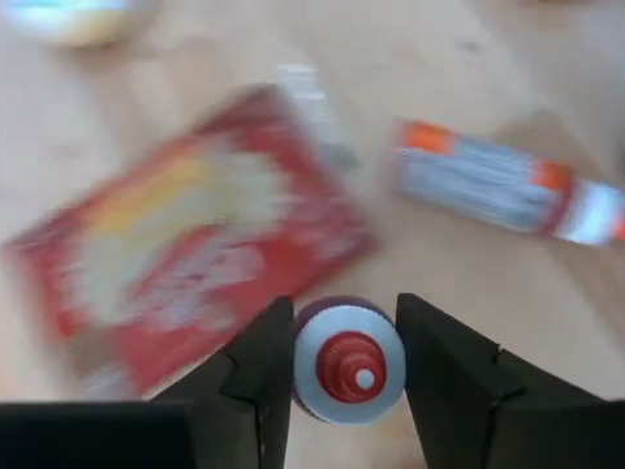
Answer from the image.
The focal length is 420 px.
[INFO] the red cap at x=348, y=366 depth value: 9.1 centimeters
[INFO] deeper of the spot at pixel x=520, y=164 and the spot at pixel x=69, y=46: The spot at pixel x=69, y=46
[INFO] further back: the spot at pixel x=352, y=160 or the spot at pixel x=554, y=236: The spot at pixel x=352, y=160
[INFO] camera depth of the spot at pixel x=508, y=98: 22.3 centimeters
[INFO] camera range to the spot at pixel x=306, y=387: 9.5 centimeters
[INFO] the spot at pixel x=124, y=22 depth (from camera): 24.6 centimeters
